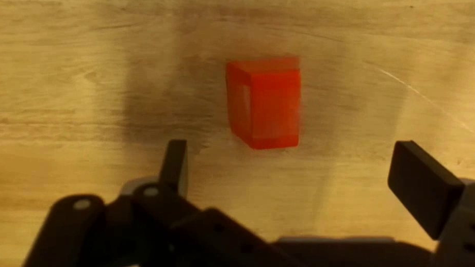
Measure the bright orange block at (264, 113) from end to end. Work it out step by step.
Physical size ≈ 4.5 cm
Opposite edges: (262, 60), (266, 148)
Size in pixels = √((266 - 262)² + (148 - 60)²) = 88 px
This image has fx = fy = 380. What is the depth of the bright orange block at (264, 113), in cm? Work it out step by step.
Depth = focal length · physical size / size in pixels = 380 · 4.5 / 88 = 19.4 cm
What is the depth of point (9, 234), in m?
0.226
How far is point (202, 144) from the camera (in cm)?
21.8
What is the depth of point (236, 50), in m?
0.203
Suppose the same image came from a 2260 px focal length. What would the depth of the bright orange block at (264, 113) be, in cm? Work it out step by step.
Depth = focal length · physical size / size in pixels = 2260 · 4.5 / 88 = 115.6 cm
